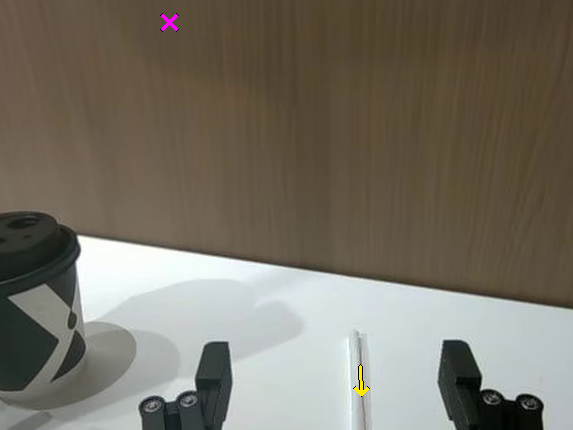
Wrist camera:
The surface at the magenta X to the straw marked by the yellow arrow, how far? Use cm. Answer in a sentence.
Measured in 3D, the distance from the surface at the magenta X to the straw marked by the yellow arrow is 32.7 cm.
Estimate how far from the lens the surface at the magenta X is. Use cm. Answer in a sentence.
Looking through the camera, the surface at the magenta X is about 42.7 cm away.
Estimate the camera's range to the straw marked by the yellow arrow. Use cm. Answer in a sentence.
From where the picture was taken, the straw marked by the yellow arrow is about 32.3 cm away.
